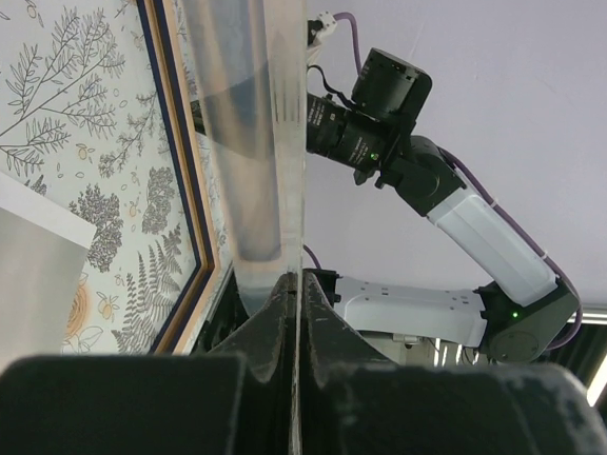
Who's closer to the camera, the spot at x=195, y=237 or the spot at x=378, y=394?
The closer one is the spot at x=378, y=394.
Range to the spot at x=26, y=105? No need to be exact.
Maybe 221 millimeters.
Let me know whether the spot at x=359, y=76 is farther from the camera than 800 millimeters.
Nope
camera to the spot at x=488, y=320 longer than camera to the spot at x=435, y=61?
Nope
Is it more than 400 millimeters from the camera to the spot at x=363, y=330?
Yep
How far apart, point to point, are the spot at x=26, y=105 and the spot at x=363, y=330? No need to be exact.
Somewhere around 448 millimeters.
Between the spot at x=195, y=237 and the spot at x=359, y=76, what's the distance? No need to be exact.
244 millimeters or so.
